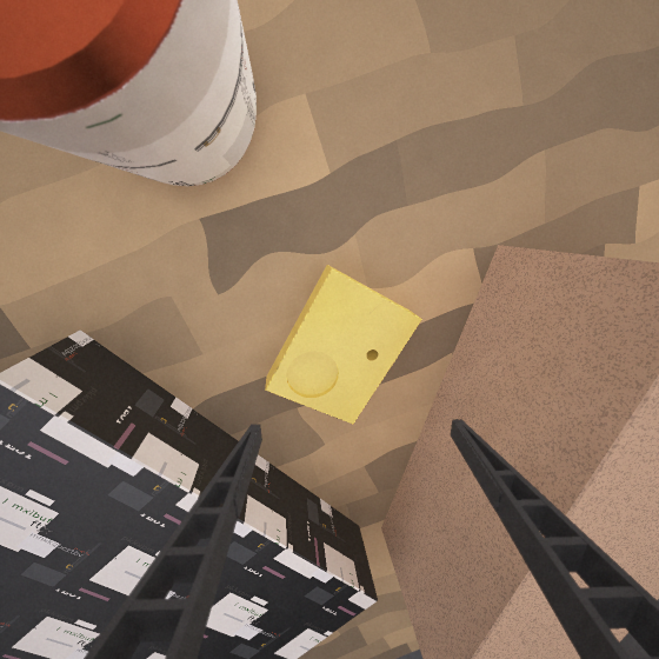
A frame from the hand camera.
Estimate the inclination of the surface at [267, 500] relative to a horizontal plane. 90°.
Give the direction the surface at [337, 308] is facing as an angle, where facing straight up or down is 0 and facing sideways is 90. 0°.
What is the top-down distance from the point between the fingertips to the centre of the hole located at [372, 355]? 1 in.
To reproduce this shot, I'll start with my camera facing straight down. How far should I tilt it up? 22°.
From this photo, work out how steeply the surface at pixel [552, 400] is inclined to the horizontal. 90°.
